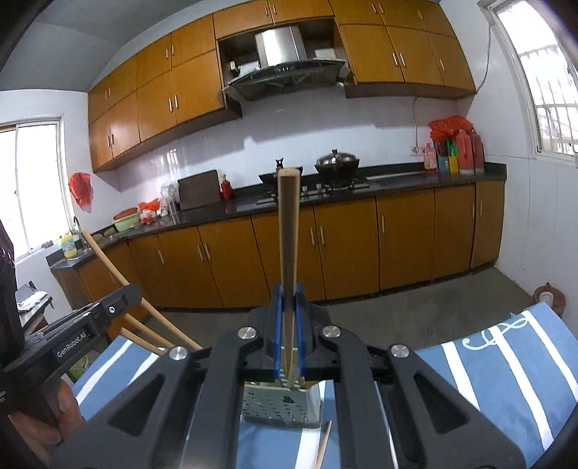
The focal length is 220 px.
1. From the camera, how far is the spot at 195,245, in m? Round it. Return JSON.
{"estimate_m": 1.46}
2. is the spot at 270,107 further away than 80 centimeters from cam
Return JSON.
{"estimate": true}
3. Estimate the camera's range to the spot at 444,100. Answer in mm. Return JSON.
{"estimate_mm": 1410}
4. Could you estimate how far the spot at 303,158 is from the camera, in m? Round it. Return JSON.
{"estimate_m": 1.76}
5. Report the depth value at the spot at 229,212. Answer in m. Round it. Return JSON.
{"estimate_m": 1.40}
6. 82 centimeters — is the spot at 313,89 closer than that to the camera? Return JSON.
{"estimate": false}
